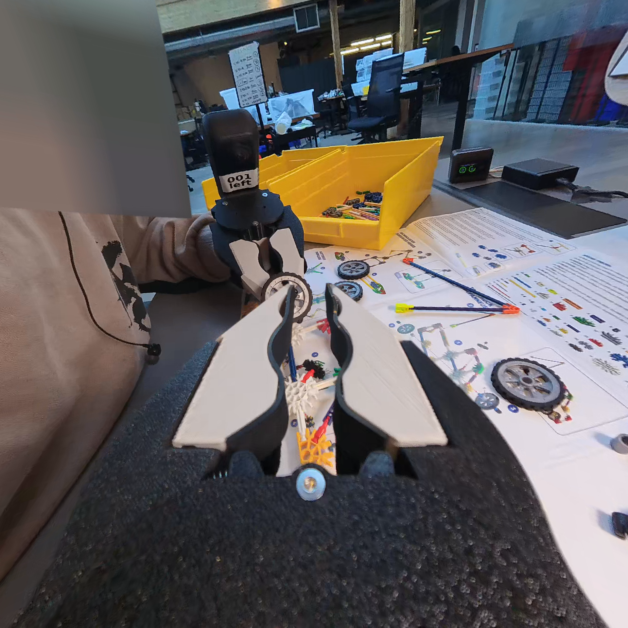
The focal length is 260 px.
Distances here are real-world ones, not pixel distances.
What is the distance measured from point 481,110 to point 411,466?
266.31 inches

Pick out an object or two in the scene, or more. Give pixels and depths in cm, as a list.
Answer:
- white sticker (238, 181): 26.9 cm
- handwritten sign board (247, 76): 185.5 cm

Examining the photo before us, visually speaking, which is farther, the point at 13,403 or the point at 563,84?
the point at 563,84

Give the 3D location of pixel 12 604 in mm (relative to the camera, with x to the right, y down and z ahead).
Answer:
(-182, 175, 159)

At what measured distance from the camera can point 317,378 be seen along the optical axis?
0.799ft

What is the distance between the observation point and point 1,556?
0.17m

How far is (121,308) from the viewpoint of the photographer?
0.29 meters

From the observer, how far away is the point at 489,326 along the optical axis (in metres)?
0.26

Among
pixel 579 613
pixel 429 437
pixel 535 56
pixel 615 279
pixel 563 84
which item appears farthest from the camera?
pixel 535 56

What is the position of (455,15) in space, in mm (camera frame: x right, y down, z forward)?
(2576, -5428, 4797)

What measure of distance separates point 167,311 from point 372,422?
39.3cm

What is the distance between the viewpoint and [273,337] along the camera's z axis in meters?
0.10

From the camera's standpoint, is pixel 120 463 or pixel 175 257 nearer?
pixel 120 463

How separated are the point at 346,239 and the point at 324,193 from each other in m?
0.20

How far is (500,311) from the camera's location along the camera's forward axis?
0.876ft

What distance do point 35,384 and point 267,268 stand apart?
0.704ft

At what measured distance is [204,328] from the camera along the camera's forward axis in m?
0.34

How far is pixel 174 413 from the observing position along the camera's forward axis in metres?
0.07
